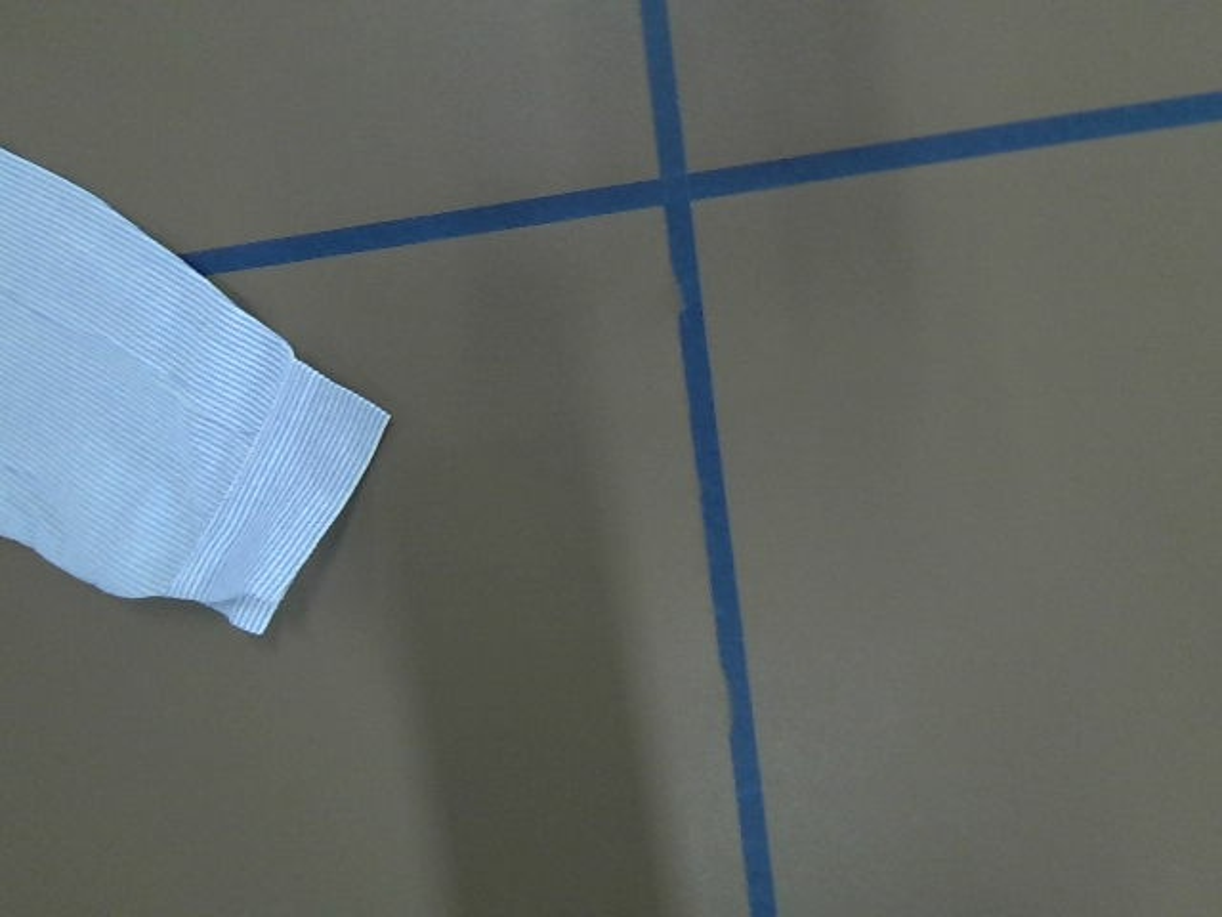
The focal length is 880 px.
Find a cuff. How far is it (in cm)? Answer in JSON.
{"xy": [316, 444], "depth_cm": 34.7}
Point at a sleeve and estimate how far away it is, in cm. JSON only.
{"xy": [180, 459], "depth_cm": 35.3}
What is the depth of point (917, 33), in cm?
31.7
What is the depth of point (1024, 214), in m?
0.317
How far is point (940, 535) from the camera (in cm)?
32.7
